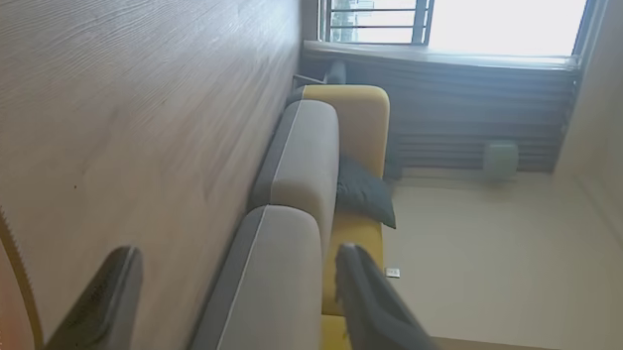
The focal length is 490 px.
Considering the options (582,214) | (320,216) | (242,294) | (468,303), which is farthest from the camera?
(582,214)

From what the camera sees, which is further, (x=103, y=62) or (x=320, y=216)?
(x=320, y=216)

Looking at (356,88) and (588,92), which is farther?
(588,92)

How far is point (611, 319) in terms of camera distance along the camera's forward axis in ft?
9.227

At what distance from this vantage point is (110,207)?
923 millimetres

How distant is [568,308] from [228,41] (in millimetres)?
2426

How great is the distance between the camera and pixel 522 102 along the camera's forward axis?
3864mm

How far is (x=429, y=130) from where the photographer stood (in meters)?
4.041

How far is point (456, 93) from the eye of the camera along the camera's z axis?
12.748ft

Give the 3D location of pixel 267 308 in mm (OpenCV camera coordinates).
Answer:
(-141, 420, 1497)

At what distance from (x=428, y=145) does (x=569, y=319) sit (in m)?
1.725

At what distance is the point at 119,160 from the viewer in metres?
0.951

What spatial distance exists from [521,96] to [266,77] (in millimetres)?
2248

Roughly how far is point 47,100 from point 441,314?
2525mm

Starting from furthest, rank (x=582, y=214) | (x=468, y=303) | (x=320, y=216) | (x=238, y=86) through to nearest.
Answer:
(x=582, y=214)
(x=468, y=303)
(x=320, y=216)
(x=238, y=86)

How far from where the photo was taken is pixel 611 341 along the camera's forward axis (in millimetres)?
2675

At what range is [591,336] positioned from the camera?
270.2cm

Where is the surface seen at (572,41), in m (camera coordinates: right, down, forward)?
(1.900, -0.979, 3.841)

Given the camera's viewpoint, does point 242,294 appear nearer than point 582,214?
Yes

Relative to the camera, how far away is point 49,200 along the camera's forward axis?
2.363ft

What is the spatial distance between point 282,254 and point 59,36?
1157 millimetres

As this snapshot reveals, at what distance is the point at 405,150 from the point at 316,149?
1819 mm

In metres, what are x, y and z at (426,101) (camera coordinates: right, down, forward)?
(0.867, -0.563, 3.938)
